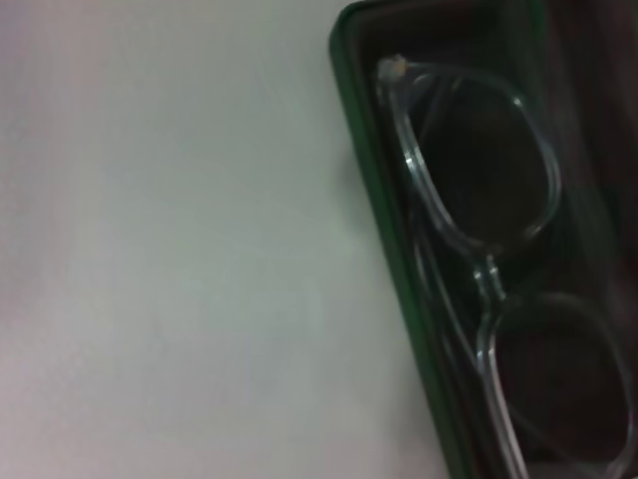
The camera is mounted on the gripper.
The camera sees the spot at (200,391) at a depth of 0.210 m.
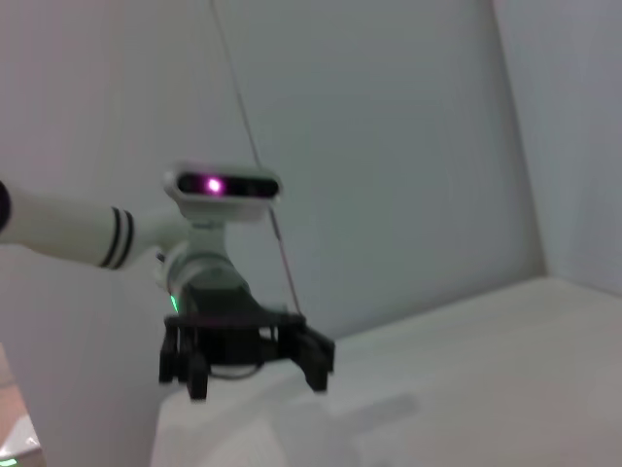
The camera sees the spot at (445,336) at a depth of 0.792 m.
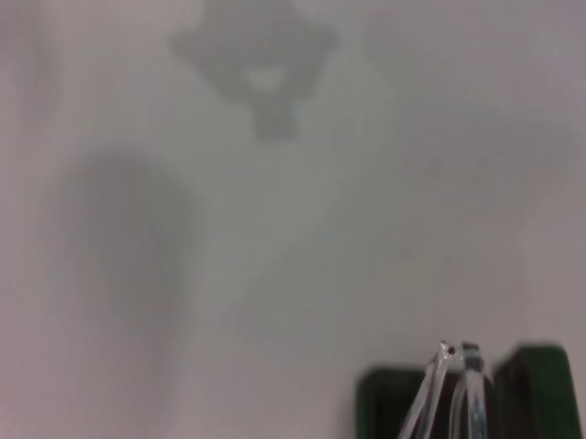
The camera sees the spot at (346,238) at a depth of 0.368 m.
